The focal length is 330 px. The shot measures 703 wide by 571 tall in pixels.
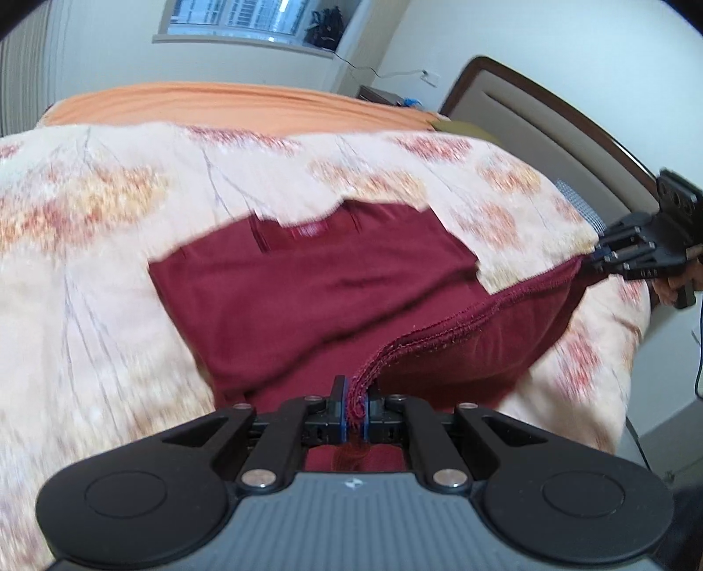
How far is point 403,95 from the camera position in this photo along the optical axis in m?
2.20

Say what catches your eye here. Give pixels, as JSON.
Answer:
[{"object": "stitched hem", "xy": [462, 325]}]

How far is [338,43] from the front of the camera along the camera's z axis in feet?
7.33

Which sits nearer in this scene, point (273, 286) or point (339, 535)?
point (339, 535)

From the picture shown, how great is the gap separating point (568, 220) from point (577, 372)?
0.63 m

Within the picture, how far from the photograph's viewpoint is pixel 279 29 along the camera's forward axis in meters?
2.15

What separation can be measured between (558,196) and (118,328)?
1197 mm

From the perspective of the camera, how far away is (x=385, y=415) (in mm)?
98

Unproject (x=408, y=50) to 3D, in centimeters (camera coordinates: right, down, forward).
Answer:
(44.1, -207.2, 203.4)

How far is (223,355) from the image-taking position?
0.26 meters

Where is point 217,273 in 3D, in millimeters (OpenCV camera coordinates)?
(-139, -34, 315)

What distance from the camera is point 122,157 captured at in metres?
0.34

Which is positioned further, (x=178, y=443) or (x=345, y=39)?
(x=345, y=39)

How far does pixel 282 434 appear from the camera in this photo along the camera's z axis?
0.08 metres

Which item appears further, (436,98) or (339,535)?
(436,98)

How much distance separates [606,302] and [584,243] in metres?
0.24

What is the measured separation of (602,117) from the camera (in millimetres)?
1194

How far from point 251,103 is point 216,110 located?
0.17m
